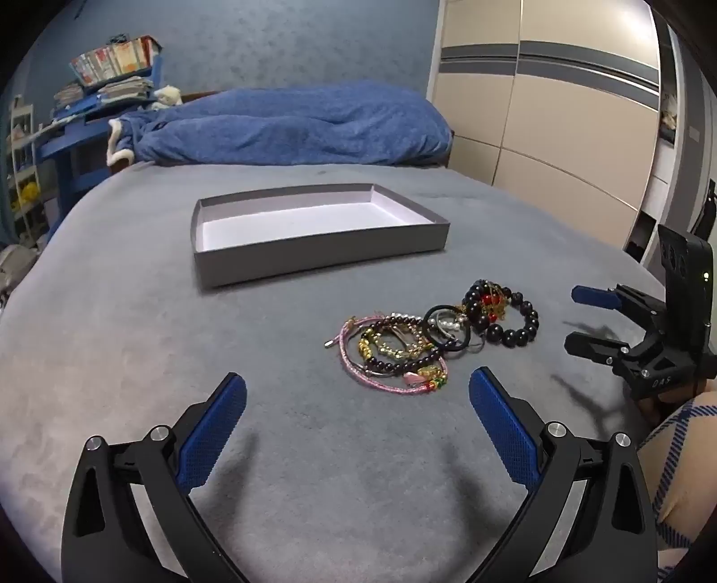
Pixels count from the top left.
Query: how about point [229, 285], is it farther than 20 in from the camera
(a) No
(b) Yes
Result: a
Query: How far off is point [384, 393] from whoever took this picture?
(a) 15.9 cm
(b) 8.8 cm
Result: a
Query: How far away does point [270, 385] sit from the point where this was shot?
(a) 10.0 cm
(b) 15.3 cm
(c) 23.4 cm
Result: b
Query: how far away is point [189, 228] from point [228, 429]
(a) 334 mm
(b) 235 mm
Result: a
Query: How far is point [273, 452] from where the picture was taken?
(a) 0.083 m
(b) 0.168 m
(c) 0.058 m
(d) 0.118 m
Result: d
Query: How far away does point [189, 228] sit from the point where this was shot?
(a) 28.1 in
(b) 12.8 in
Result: b
